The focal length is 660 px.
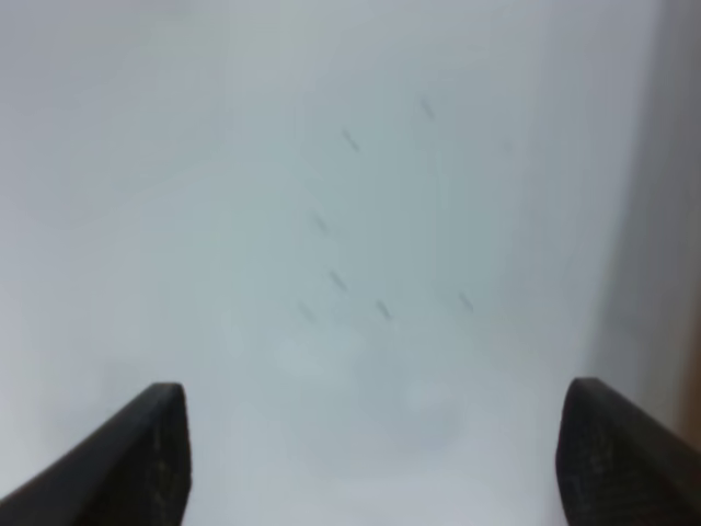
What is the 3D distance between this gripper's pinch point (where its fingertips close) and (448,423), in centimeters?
19.8

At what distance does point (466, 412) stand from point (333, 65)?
16.6 cm

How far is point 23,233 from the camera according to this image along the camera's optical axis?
302 mm

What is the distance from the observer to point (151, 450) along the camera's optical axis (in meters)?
0.103

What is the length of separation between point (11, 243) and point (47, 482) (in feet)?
0.816

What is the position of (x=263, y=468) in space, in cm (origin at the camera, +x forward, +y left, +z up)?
(32.8, 4.6, -9.9)

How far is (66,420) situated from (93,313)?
0.060 meters

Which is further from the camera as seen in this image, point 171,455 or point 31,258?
point 31,258

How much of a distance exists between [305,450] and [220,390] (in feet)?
0.165

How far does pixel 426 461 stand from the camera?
32.0cm

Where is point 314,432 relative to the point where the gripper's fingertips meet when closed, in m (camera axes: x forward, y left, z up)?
(0.196, 0.023, -0.049)

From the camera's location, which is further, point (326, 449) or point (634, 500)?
point (326, 449)

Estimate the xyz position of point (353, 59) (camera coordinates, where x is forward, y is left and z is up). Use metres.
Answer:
(0.269, 0.001, 0.084)

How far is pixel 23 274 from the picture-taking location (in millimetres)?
308

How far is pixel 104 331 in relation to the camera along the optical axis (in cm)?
31.4

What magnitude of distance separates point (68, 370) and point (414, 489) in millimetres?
176

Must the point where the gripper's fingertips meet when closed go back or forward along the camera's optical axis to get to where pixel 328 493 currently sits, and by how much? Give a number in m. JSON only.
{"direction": "forward", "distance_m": 0.205}

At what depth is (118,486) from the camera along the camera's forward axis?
0.300ft

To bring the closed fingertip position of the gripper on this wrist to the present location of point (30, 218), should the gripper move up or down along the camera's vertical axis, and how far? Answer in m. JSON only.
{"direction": "up", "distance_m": 0.052}

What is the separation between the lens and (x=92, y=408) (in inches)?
12.85

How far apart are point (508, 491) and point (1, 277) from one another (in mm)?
259

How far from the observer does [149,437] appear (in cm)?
10.2

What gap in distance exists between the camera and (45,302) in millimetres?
312

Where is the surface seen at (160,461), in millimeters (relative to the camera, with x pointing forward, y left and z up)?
(107, 31, -31)
